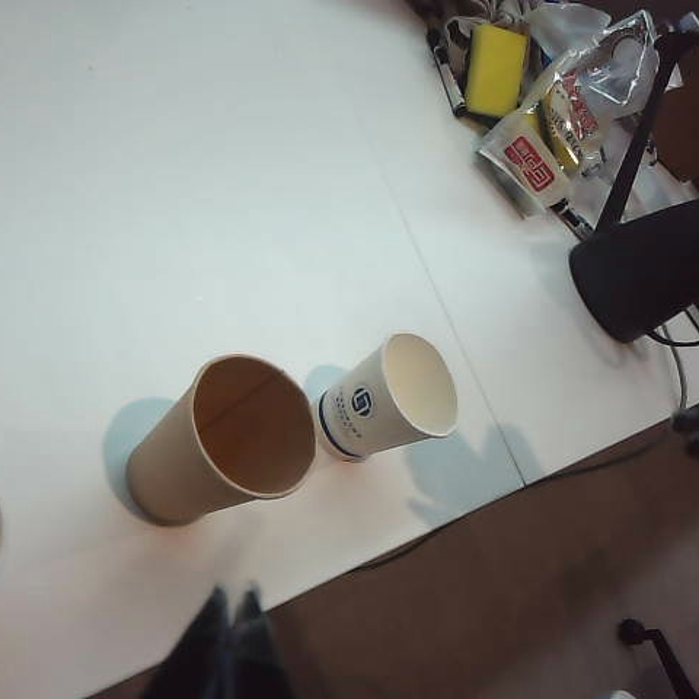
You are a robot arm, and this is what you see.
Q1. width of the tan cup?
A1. 66mm

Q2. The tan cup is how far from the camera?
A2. 380mm

